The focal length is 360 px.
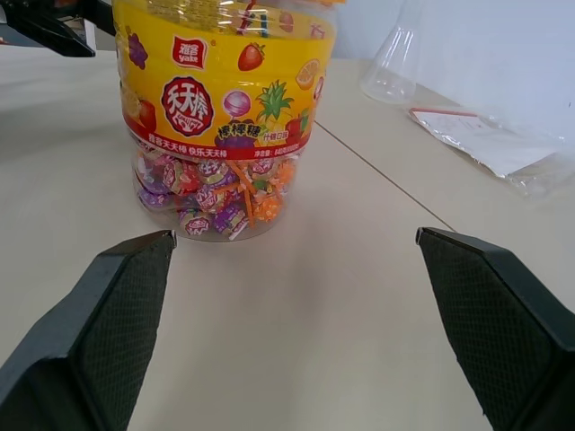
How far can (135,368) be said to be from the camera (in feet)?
0.240

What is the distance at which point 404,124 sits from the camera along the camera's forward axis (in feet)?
1.627

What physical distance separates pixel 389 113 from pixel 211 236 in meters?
0.386

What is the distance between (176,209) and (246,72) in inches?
3.90

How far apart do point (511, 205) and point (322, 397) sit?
310 mm

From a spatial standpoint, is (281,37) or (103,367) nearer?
(103,367)

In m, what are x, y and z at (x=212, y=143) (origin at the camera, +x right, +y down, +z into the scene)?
(-0.037, -0.038, 0.188)

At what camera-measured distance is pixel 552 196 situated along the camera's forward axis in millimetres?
399

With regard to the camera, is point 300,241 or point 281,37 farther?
point 300,241

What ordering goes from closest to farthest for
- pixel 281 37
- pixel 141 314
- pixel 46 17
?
pixel 141 314, pixel 281 37, pixel 46 17

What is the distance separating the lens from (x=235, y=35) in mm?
157

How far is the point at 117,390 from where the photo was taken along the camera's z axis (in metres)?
0.065

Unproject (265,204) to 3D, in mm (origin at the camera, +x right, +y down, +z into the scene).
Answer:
(-11, -7, 231)

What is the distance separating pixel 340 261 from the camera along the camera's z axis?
240 millimetres

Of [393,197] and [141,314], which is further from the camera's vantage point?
[393,197]

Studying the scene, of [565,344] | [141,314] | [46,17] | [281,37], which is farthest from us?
[46,17]

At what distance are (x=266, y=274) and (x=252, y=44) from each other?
0.131m

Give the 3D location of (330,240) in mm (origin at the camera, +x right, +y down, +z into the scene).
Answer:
(35, 19, 257)

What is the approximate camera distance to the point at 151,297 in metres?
0.084

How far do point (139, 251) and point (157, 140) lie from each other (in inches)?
5.13

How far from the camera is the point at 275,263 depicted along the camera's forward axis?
231mm

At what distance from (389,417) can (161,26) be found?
20.6cm

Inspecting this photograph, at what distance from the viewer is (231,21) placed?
0.157 m
